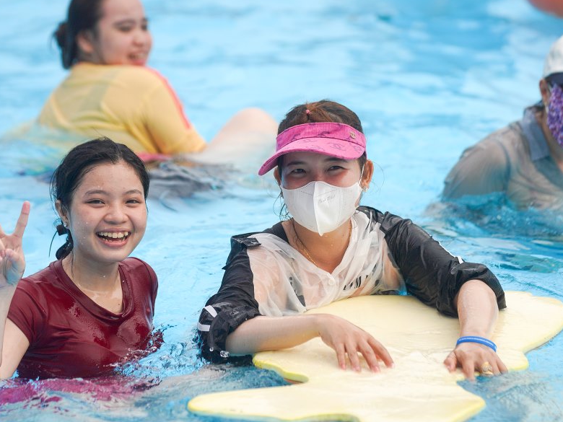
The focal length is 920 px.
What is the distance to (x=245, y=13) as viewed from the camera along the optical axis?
11923 mm

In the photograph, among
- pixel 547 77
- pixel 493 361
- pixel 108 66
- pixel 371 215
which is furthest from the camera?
pixel 108 66

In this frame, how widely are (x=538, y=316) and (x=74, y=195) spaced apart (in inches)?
80.1

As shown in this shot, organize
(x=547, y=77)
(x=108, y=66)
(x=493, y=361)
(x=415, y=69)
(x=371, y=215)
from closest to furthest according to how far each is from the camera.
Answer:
(x=493, y=361) < (x=371, y=215) < (x=547, y=77) < (x=108, y=66) < (x=415, y=69)

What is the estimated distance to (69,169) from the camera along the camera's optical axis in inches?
141

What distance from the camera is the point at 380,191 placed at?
6563 mm

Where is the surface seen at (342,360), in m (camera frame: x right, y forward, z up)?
(0.22, 3.39, -0.55)

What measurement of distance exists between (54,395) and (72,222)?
25.9 inches

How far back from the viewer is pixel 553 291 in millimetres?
4617

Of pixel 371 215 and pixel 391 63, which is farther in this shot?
pixel 391 63

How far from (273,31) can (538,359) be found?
819cm

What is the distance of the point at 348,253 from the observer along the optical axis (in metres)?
3.98

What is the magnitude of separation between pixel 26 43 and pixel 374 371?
870 centimetres

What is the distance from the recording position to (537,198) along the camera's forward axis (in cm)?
538

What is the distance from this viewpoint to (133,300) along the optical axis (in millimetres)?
3743

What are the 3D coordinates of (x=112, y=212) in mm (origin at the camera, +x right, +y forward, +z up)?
(-645, 3523, -6)

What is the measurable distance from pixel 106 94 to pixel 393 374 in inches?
142

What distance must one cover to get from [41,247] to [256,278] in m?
2.29

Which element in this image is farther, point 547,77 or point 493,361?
point 547,77

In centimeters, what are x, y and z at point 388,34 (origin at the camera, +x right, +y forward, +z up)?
(128, 1103, 212)

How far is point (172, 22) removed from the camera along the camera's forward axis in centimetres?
1165

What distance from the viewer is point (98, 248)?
3.52m

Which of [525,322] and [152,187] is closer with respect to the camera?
[525,322]
